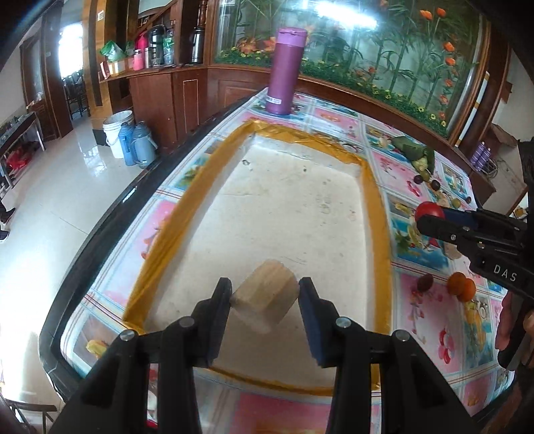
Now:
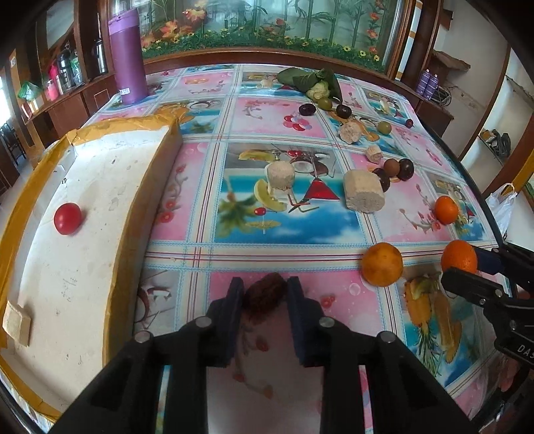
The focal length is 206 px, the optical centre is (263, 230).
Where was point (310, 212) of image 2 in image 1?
[431, 252]
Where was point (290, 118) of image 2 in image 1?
[410, 183]
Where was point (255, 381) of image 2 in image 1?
[420, 334]
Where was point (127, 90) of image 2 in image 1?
[279, 101]
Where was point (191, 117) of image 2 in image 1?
hidden
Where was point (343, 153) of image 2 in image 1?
hidden
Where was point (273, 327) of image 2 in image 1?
[424, 306]
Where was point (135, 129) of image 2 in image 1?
[328, 153]
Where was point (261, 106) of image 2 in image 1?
[390, 166]
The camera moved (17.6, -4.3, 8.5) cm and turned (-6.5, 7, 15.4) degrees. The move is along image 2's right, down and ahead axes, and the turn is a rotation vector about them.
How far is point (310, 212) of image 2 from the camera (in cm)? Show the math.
In image 1: (431, 252)
Lens distortion: too large to triangulate
Estimated depth ~ 17.1 cm
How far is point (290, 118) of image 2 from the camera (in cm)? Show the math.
In image 1: (410, 183)
Lens distortion: too large to triangulate
Estimated depth ~ 26.2 cm
